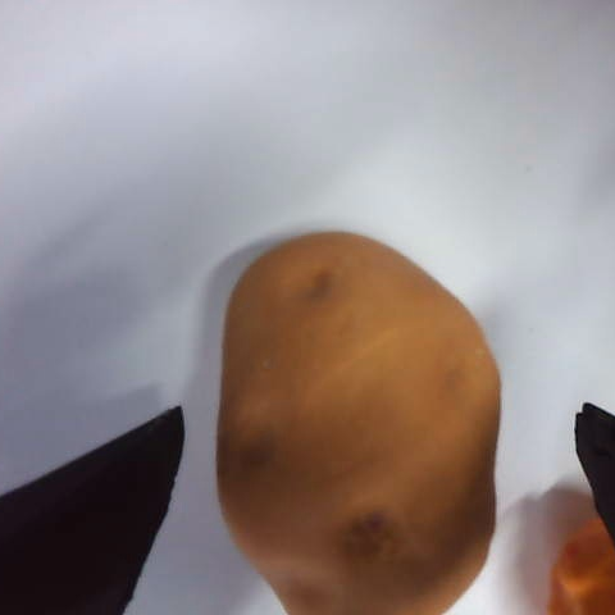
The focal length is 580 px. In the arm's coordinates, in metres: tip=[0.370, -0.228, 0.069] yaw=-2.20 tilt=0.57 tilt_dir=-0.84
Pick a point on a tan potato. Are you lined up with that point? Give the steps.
Tan potato: pixel (354, 424)
Where the gripper would land: (382, 425)
Error right in the picture ~ -0.008 m
Error up in the picture ~ 0.001 m
Picture right, in the arm's axes = (cos(yaw), sin(yaw)) = (cos(-2.20), sin(-2.20)) = (-0.589, -0.808)
Picture up, in the arm's axes = (-sin(yaw), cos(yaw)) = (0.808, -0.589)
Move = error right * picture right + error up * picture up = -0.008 * (-0.589, -0.808) + 0.001 * (0.808, -0.589) = (0.006, 0.006) m
New position = tip + move = (0.370, -0.228) + (0.006, 0.006) = (0.376, -0.222) m
Length of the move = sqrt(0.006**2 + 0.006**2) = 0.008 m
Lined up (within 0.02 m)? 0.008 < 0.02, so yes
